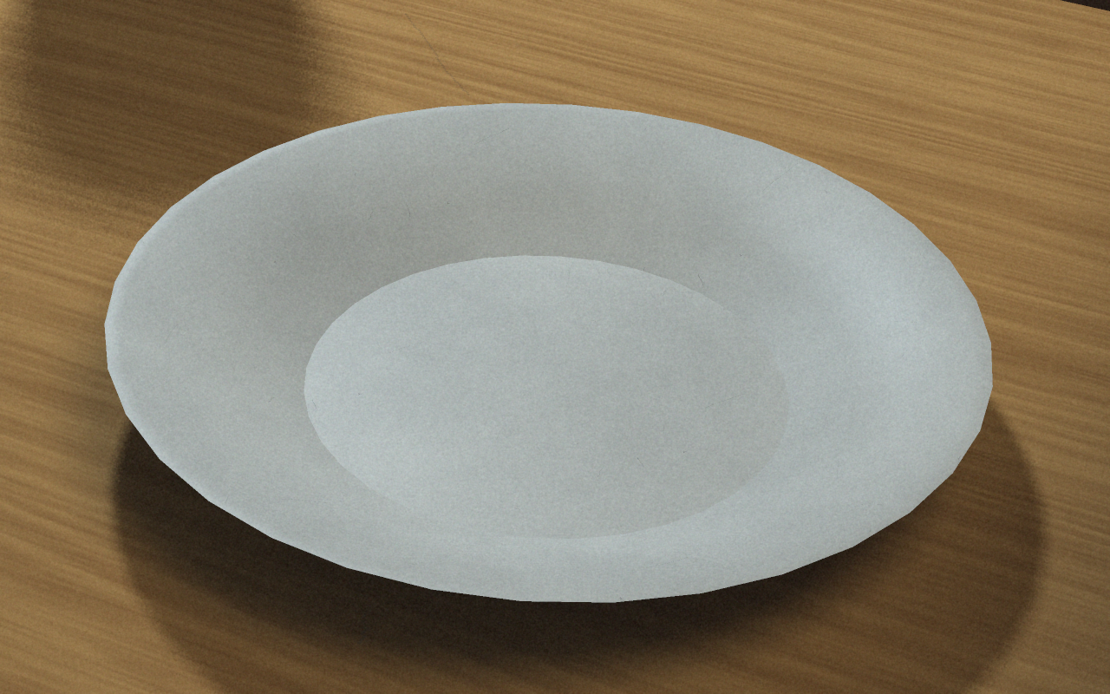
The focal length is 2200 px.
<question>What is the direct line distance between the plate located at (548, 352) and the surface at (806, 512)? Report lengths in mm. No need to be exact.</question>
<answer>~75 millimeters</answer>
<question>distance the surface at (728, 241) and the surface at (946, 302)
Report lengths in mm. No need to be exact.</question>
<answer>~53 millimeters</answer>
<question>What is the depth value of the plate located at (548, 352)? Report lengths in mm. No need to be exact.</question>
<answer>~431 millimeters</answer>
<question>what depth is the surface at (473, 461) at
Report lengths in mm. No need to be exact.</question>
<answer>~401 millimeters</answer>
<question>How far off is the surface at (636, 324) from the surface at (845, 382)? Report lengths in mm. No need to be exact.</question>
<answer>~46 millimeters</answer>
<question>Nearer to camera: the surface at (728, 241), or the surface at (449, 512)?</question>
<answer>the surface at (449, 512)</answer>
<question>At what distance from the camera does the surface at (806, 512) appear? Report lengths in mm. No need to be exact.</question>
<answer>~378 millimeters</answer>
